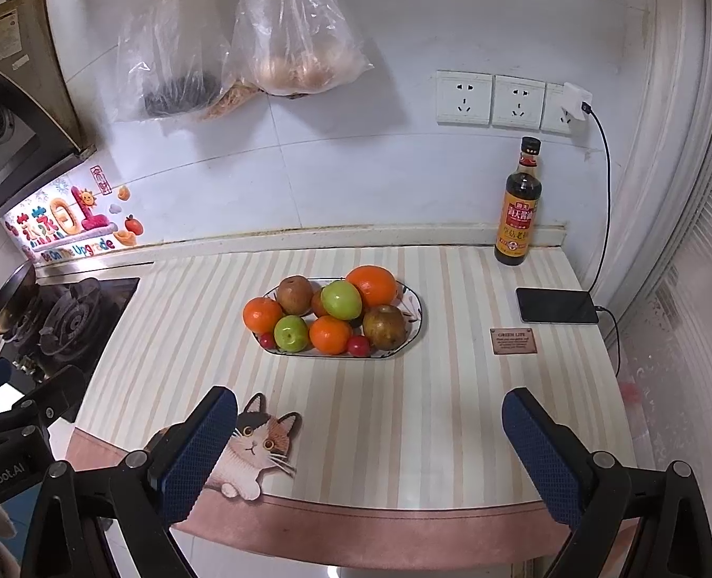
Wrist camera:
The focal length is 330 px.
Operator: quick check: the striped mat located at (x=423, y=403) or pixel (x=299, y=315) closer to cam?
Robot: The striped mat located at (x=423, y=403).
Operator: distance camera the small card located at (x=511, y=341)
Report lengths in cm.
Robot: Roughly 46.9 centimeters.
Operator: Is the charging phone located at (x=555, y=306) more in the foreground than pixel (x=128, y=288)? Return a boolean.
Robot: True
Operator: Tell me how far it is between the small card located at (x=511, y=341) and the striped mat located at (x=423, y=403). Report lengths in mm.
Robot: Roughly 176 millimeters.
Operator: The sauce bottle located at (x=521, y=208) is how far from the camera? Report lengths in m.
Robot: Roughly 0.484 meters.
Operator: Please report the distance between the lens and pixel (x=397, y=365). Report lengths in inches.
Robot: Roughly 18.6 inches.
